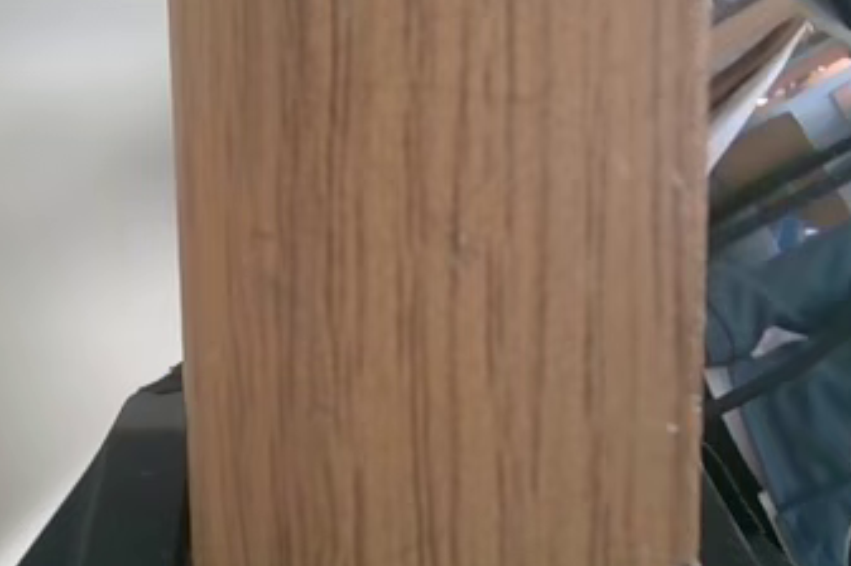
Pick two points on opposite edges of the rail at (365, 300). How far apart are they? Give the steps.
True span: about 3.2 cm
Edge pixels: (183, 300), (700, 300)
Span in the image = 700 - 183 = 517 px
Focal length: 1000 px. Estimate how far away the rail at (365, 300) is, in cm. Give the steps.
Distance = focal length * true span / span in the image = 1000 * 3.2 / 517 = 6.2 cm
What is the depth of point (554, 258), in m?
0.059
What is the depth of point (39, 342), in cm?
24.9
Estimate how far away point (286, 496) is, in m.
0.060
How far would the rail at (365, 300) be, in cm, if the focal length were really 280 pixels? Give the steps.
Distance = focal length * true span / span in the image = 280 * 3.2 / 517 = 1.7 cm
